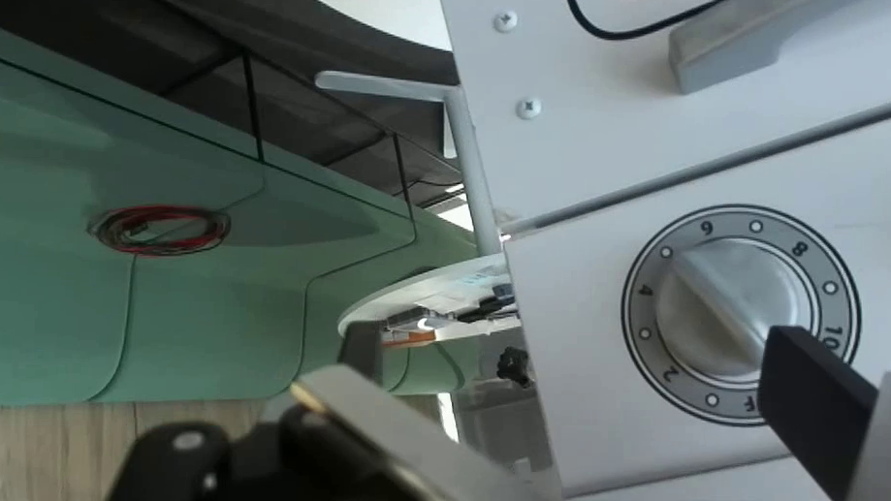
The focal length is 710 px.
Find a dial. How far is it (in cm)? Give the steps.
Position in the image: (736, 272)
Endpoints: (644, 374), (827, 244)
Size in the image = sqrt((827 - 644)^2 + (374 - 244)^2) = 224 px
Actual size ≈ 5.9 cm
Distance from the camera = focal length * actual size / size in the image = 710 * 5.9 / 224 = 18.7 cm
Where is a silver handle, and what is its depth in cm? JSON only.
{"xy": [728, 42], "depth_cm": 18.7}
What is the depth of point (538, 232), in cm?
21.8
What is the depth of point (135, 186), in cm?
163.7
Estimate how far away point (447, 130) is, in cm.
255.3
